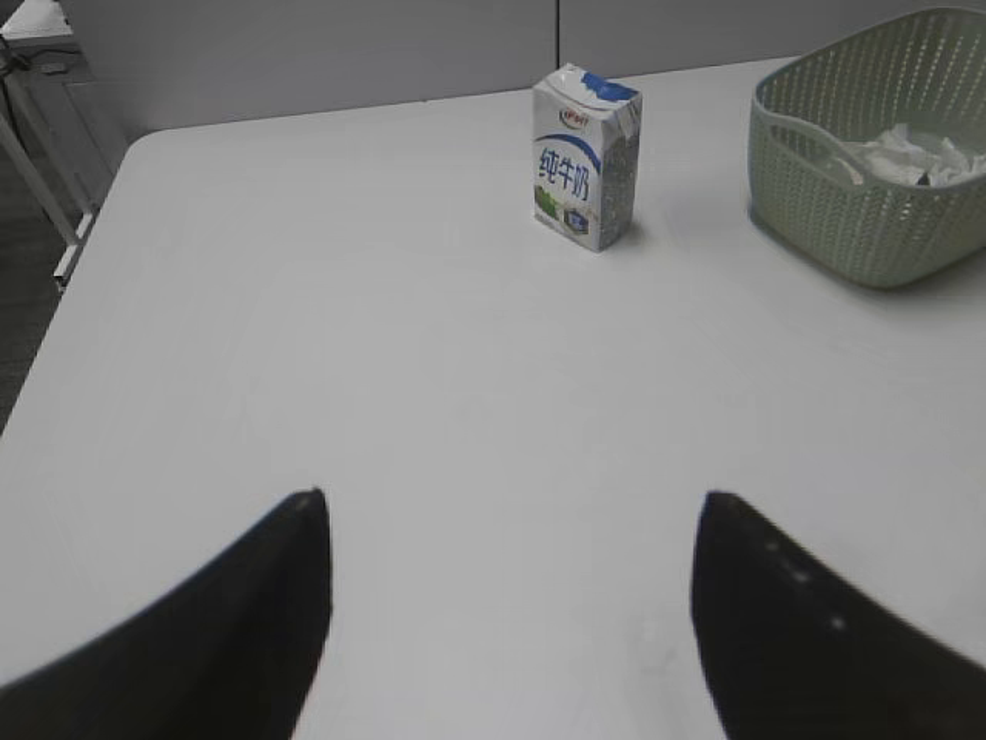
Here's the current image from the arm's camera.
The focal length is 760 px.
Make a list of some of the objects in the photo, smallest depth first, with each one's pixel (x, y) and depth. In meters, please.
1. white milk carton: [587, 127], 0.457 m
2. green plastic basket: [926, 70], 0.559 m
3. white crumpled tissue: [902, 154], 0.564 m

